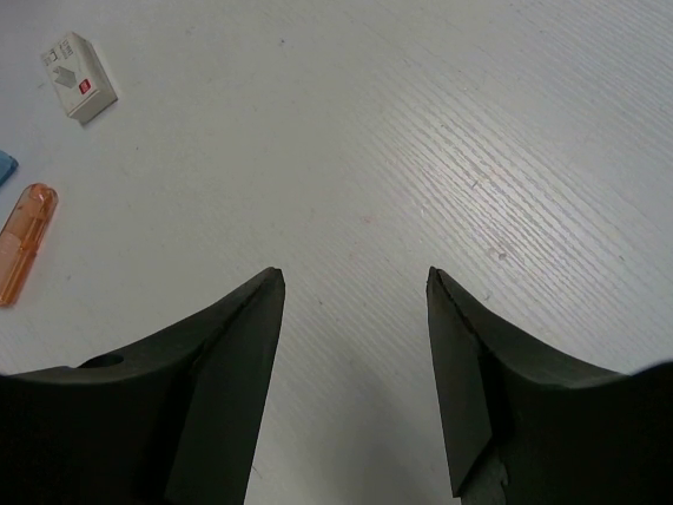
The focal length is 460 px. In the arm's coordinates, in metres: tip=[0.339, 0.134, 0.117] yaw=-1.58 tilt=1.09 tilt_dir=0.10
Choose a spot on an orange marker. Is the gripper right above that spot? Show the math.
Orange marker: at (21, 236)
Where the gripper would land: (404, 296)
Error right in the picture ≈ -0.255 m
Error up in the picture ≈ 0.040 m
Picture right, in the arm's axes = (cos(yaw), sin(yaw)) = (cos(-1.58), sin(-1.58)) = (-0.009, -1.000)
Picture up, in the arm's axes = (-sin(yaw), cos(yaw)) = (1.000, -0.009)
Move = error right × picture right + error up × picture up = -0.255 × (-0.009, -1.000) + 0.040 × (1.000, -0.009) = (0.042, 0.255) m
Goal = tip + move = (0.339, 0.134) + (0.042, 0.255) = (0.381, 0.389) m
Length of the move = √(0.042² + 0.255²) = 0.258 m
Lined up (within 0.02 m)? 0.258 ≥ 0.02, so no
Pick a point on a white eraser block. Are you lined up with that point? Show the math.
White eraser block: at (84, 89)
Where the gripper would land: (404, 296)
Error right in the picture ≈ -0.211 m
Error up in the picture ≈ 0.136 m
Picture right, in the arm's axes = (cos(yaw), sin(yaw)) = (cos(-1.58), sin(-1.58)) = (-0.009, -1.000)
Picture up, in the arm's axes = (-sin(yaw), cos(yaw)) = (1.000, -0.009)
Move = error right × picture right + error up × picture up = -0.211 × (-0.009, -1.000) + 0.136 × (1.000, -0.009) = (0.138, 0.210) m
Goal = tip + move = (0.339, 0.134) + (0.138, 0.210) = (0.477, 0.344) m
Length of the move = √(0.138² + 0.210²) = 0.251 m
Lined up (within 0.02 m)? 0.251 ≥ 0.02, so no
